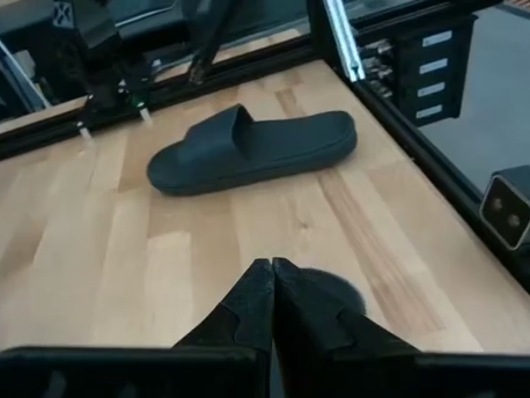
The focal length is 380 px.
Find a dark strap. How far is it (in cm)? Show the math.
Position in the image: (208, 150)
Edges: (178, 161), (243, 131)
Size in the image = sqrt((243 - 178)**2 + (161 - 131)**2) = 72 px
Real size ~ 7.8 cm
Depth = focal length * real size / size in the image = 380 * 7.8 / 72 = 41.2 cm
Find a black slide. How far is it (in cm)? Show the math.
Position in the image: (237, 150)
Edges: (149, 164), (353, 121)
Size in the image = sqrt((353 - 149)**2 + (164 - 121)**2) = 208 px
Real size ~ 23.5 cm
Depth = focal length * real size / size in the image = 380 * 23.5 / 208 = 42.9 cm
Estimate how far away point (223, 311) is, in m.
0.07
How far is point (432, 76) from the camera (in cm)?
64.3
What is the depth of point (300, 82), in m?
0.57
